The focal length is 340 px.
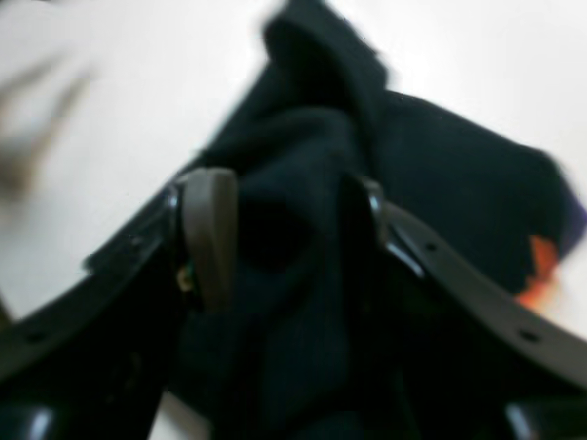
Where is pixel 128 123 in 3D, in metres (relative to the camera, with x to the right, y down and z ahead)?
(-0.133, -0.078, 0.267)

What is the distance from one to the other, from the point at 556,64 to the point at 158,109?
30.2cm

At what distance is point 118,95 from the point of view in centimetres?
27.7

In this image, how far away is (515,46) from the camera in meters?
0.25

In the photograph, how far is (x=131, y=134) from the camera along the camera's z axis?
263 mm

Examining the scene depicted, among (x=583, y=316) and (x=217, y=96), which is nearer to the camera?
(x=583, y=316)

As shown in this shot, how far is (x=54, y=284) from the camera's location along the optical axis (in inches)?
8.97

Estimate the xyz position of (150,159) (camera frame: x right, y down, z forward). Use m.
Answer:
(-0.110, -0.046, 0.254)

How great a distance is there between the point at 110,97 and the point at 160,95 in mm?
44

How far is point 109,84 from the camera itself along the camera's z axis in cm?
28.2

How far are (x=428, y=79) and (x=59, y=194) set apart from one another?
291 mm

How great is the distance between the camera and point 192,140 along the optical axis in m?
0.26

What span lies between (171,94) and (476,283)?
27.2cm

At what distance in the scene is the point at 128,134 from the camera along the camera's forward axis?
0.26 metres

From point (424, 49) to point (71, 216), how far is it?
0.29 metres

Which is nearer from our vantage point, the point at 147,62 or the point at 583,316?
the point at 583,316

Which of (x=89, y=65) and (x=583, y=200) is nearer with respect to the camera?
(x=583, y=200)

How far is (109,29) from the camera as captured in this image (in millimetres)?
304

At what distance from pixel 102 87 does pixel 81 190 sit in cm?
9.6

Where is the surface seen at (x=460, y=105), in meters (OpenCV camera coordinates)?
(0.119, -0.081, 0.240)

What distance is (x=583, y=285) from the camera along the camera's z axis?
0.639 feet
